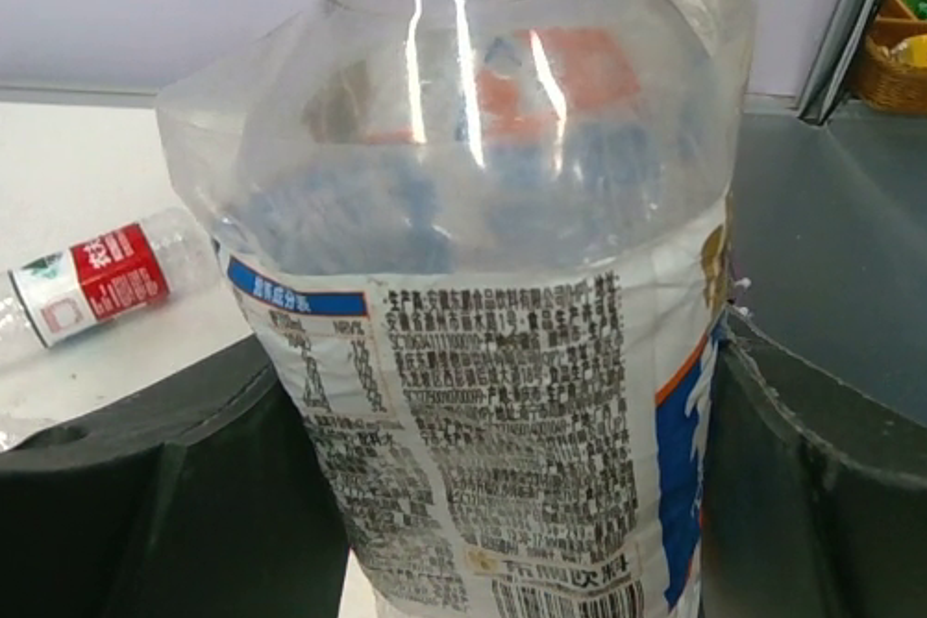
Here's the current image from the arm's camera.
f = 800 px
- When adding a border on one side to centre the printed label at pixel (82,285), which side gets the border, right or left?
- Left.
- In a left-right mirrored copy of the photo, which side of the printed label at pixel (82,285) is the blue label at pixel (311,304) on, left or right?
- Left.
